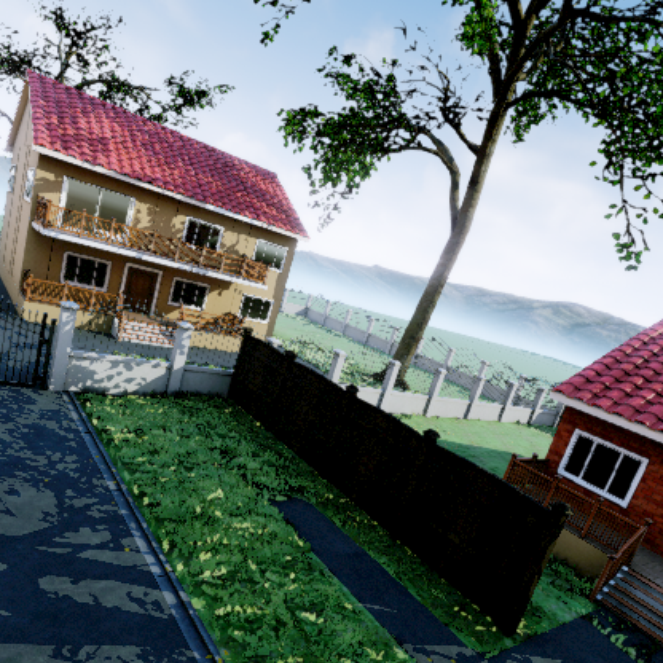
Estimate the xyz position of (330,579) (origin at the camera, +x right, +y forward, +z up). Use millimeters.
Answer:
(-27, 8647, -4462)

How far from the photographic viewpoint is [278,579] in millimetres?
8221

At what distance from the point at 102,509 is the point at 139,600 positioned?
8.39 ft

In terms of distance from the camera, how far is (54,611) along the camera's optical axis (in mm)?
6344

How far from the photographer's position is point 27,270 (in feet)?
69.6

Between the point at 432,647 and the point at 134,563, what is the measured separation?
502cm

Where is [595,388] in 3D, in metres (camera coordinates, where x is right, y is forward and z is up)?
(7.31, 14.33, -1.66)

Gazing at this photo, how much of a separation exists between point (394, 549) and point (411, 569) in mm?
699

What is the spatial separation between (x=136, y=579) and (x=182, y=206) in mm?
20710

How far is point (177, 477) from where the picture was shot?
10841 mm

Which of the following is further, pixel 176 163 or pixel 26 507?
pixel 176 163

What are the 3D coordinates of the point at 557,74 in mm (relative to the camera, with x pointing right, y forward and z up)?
(13305, 32913, 14969)

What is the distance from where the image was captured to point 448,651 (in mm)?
7737

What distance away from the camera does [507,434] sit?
2547 cm

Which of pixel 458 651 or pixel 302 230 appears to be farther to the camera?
pixel 302 230

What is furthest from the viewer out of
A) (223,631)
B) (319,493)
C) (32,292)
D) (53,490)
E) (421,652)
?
(32,292)

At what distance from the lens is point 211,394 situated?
17160 millimetres

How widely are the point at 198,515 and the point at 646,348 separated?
14.0 m

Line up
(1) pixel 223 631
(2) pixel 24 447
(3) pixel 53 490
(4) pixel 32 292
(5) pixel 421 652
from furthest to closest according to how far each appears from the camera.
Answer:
(4) pixel 32 292, (2) pixel 24 447, (3) pixel 53 490, (5) pixel 421 652, (1) pixel 223 631

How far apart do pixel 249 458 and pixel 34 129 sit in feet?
56.8

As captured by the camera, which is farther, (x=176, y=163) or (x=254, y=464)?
(x=176, y=163)

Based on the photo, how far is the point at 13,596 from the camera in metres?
6.38

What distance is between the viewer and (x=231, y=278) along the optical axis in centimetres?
2438
